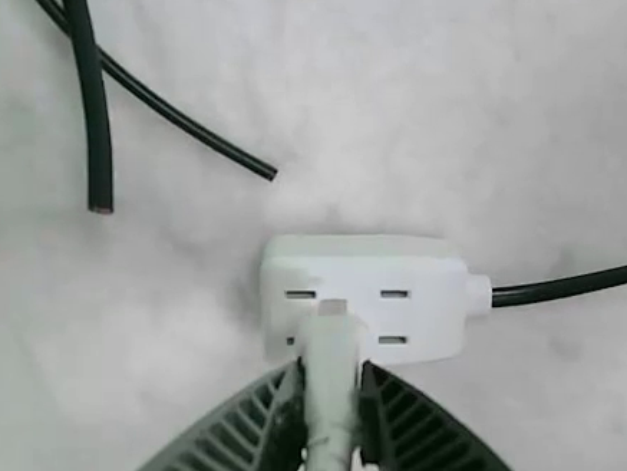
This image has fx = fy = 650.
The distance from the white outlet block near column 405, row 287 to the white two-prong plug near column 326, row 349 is 4 cm.
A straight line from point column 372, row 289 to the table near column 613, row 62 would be 8 cm long.
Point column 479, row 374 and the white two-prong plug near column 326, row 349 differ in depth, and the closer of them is the white two-prong plug near column 326, row 349.
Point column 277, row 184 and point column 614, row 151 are 9 cm apart.
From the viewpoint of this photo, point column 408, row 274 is 16 cm away.
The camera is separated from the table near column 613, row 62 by 15 cm.
